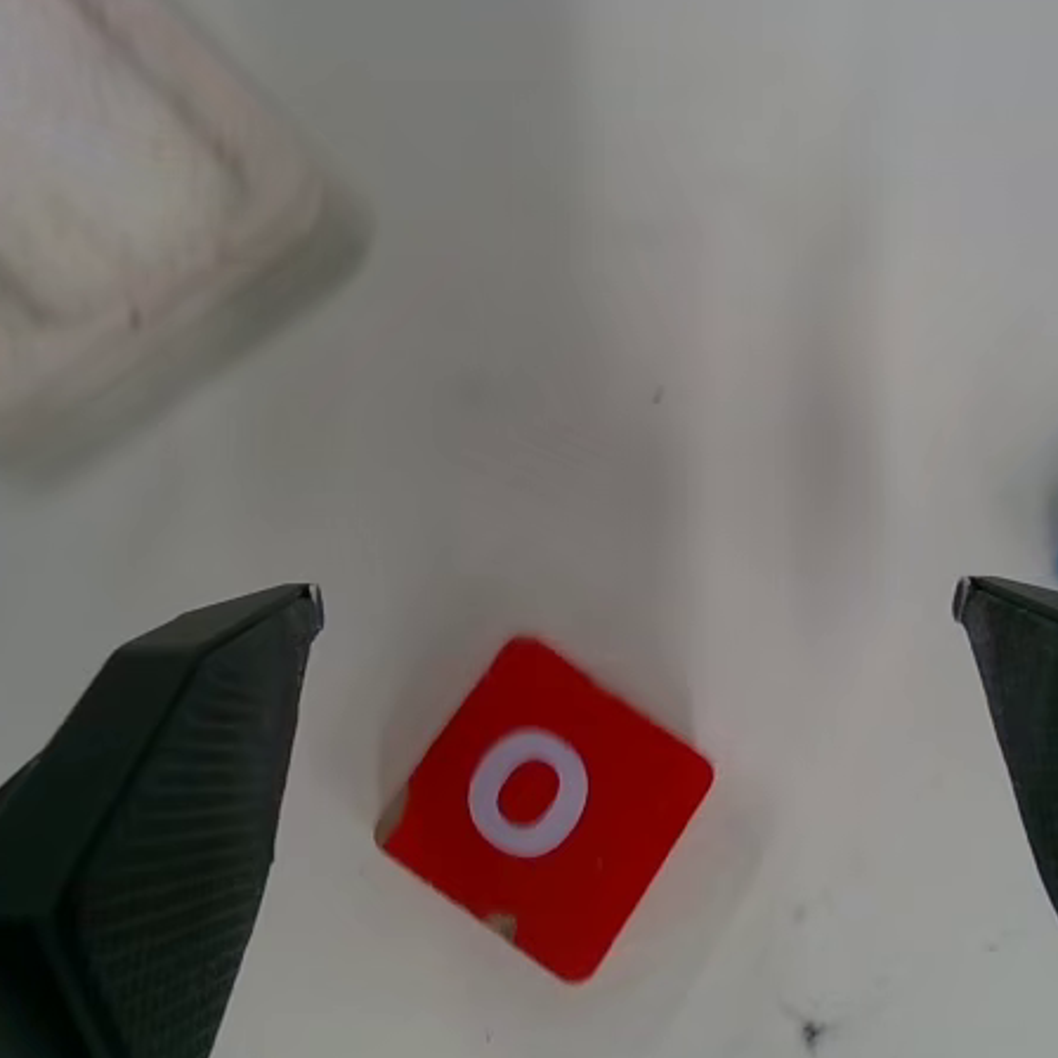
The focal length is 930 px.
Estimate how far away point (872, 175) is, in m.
0.151
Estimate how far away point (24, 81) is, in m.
0.135
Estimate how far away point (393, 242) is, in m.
0.137
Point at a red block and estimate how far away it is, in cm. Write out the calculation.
Pixel: (551, 797)
Edges: (475, 912), (621, 703)
Size in pixels = √((621 - 475)² + (912 - 703)²) = 255 px
Physical size ≈ 3.1 cm
Depth = focal length · physical size / size in pixels = 930 · 3.1 / 255 = 11.3 cm
